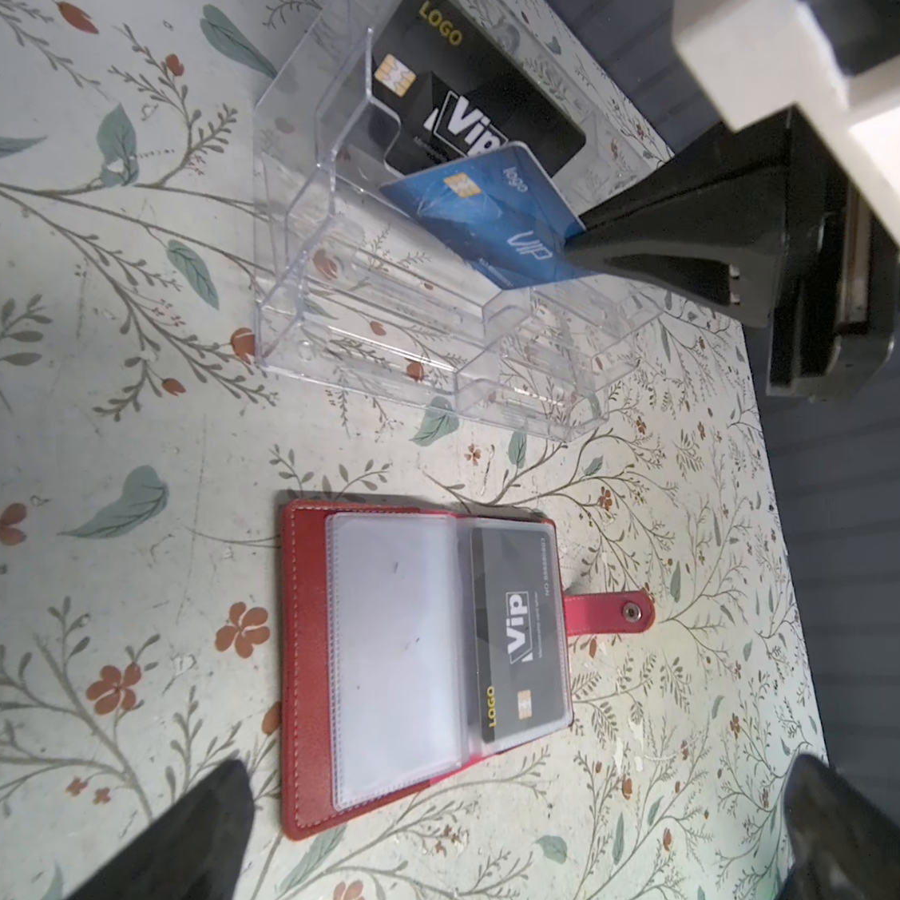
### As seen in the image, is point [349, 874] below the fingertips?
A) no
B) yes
B

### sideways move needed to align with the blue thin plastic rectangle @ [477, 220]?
left by 1.3 centimetres

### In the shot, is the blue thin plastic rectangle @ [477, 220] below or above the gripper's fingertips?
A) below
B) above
B

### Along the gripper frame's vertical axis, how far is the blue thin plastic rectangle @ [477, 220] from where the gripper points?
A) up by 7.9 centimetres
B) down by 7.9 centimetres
A

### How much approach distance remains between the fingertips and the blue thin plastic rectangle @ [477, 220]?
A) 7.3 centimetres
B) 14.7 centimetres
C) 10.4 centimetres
B

